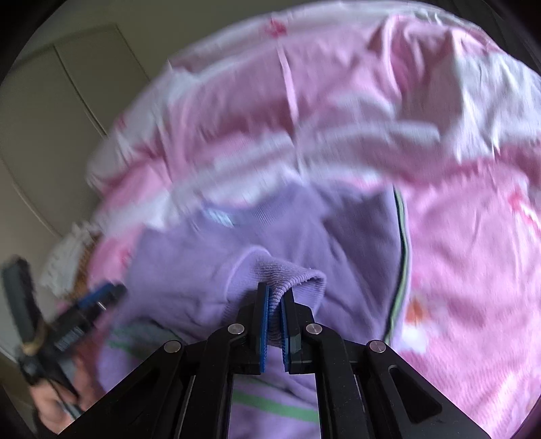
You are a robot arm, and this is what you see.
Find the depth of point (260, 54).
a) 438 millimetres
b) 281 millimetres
b
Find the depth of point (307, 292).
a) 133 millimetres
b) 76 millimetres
a
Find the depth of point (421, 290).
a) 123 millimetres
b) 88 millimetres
a
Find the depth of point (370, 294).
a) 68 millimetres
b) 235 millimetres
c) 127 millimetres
c
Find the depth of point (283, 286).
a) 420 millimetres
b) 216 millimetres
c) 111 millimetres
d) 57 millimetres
c
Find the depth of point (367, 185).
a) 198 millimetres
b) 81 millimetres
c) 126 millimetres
a
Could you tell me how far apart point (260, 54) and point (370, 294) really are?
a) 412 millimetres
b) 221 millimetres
a
